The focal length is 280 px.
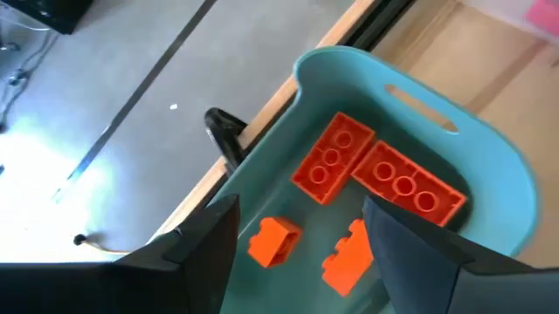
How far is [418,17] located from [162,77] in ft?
5.149

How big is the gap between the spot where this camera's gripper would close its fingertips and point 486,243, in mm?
99

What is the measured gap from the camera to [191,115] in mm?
1415

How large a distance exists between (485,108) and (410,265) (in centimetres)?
18.0

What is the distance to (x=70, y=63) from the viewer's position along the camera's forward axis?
1975mm

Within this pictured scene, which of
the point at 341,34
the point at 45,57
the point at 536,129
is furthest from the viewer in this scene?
the point at 45,57

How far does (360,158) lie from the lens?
208 mm

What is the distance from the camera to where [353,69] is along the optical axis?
0.577ft

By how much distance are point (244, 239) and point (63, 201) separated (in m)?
1.959

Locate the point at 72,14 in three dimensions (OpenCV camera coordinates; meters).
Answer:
(-1.540, -1.070, 2.057)

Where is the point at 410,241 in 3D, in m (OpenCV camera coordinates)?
(0.034, 0.022, 0.075)

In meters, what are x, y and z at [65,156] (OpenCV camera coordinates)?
(-1.373, -0.020, 1.783)

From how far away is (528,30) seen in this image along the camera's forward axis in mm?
198

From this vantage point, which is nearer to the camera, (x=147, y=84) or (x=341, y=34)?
(x=341, y=34)

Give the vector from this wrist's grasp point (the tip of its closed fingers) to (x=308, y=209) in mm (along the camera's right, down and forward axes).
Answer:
(12, 22, 125)

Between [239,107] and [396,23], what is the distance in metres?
1.116

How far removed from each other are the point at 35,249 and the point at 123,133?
3.135 feet

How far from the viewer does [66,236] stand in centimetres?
163.3

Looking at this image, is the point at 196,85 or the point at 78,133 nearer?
the point at 196,85

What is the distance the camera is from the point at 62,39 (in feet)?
6.823

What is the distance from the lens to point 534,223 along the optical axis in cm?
11.7

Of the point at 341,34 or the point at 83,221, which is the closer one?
the point at 341,34

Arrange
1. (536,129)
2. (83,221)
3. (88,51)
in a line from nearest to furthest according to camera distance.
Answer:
(536,129), (83,221), (88,51)

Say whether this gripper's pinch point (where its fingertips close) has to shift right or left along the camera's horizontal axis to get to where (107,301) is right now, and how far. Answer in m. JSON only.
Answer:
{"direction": "left", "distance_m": 0.033}

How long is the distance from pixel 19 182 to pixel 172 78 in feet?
4.711

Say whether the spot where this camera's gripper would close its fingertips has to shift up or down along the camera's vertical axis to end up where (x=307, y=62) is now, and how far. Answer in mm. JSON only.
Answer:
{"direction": "up", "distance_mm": 80}

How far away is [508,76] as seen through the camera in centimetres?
19.9
